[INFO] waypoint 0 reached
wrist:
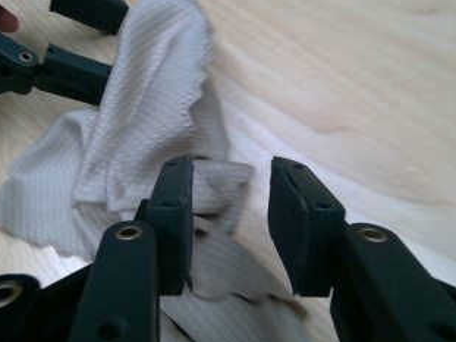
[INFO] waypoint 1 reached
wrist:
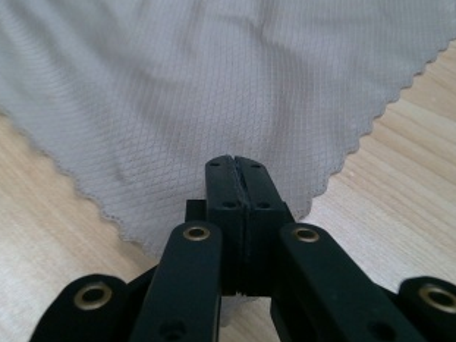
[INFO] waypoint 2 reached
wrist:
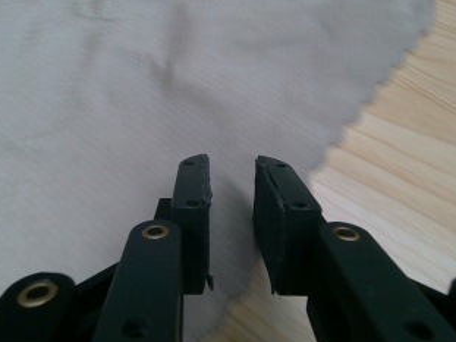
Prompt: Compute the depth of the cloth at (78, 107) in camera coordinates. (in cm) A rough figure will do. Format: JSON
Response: {"result_cm": 13}

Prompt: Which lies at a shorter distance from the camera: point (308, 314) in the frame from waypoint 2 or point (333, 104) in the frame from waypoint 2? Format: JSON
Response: {"result": "point (308, 314) in the frame from waypoint 2"}

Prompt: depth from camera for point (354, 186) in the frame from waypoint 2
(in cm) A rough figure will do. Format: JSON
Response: {"result_cm": 12}

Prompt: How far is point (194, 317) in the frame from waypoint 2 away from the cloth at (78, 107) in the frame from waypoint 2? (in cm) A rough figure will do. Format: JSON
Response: {"result_cm": 9}

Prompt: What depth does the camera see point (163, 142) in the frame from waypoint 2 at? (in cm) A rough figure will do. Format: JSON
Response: {"result_cm": 12}

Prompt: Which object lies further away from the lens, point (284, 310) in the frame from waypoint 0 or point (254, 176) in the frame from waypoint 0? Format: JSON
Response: {"result": "point (254, 176) in the frame from waypoint 0"}

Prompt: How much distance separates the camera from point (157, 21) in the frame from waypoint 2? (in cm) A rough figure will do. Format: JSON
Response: {"result_cm": 15}

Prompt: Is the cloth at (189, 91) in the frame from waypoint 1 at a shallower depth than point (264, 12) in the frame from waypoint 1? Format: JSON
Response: {"result": true}

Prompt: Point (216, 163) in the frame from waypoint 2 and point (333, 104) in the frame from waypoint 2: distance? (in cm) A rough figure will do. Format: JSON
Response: {"result_cm": 6}

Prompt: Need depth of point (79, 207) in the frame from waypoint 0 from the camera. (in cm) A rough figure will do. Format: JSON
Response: {"result_cm": 13}

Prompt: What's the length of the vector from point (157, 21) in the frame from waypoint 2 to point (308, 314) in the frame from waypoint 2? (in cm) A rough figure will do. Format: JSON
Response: {"result_cm": 14}

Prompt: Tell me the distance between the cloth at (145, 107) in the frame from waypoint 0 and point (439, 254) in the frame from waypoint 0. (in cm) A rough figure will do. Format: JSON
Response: {"result_cm": 13}

